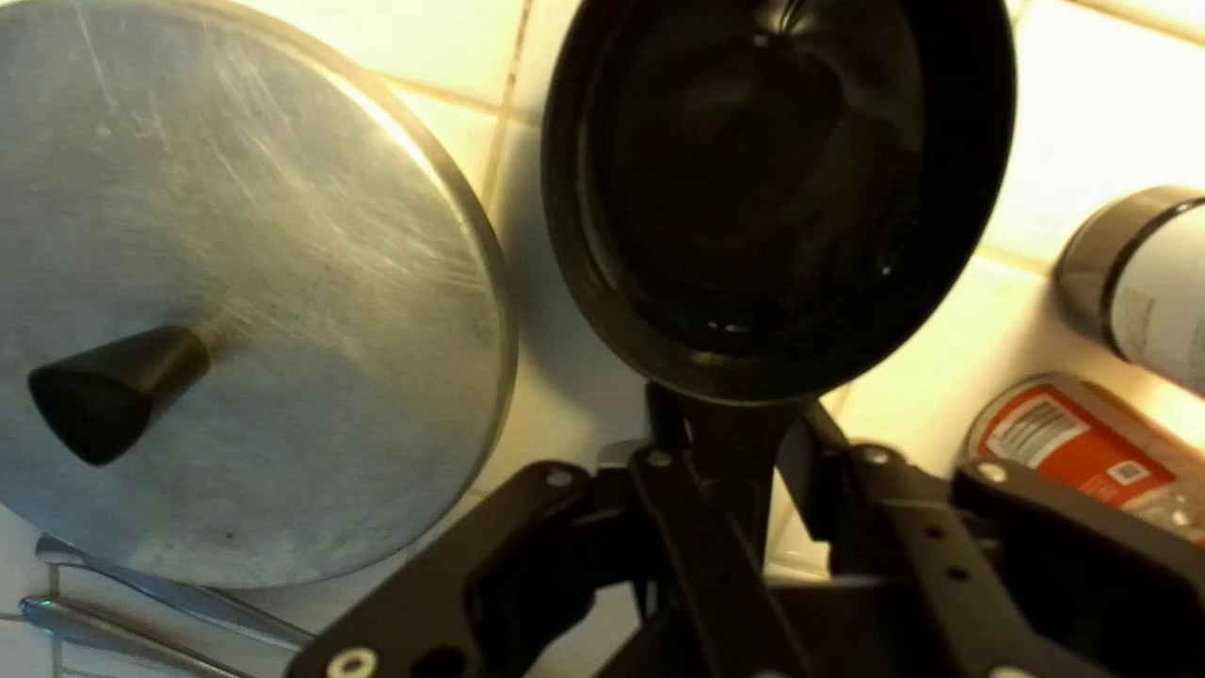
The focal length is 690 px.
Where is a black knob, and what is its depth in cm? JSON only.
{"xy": [114, 392], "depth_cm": 13.3}
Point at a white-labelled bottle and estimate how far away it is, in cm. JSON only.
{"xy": [1163, 288], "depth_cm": 15.4}
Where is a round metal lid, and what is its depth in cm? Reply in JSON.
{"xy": [312, 310], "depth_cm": 16.1}
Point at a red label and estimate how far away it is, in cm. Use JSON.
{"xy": [1083, 452], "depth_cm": 16.8}
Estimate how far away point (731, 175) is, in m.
0.159
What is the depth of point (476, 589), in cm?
9.2
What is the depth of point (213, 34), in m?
0.139
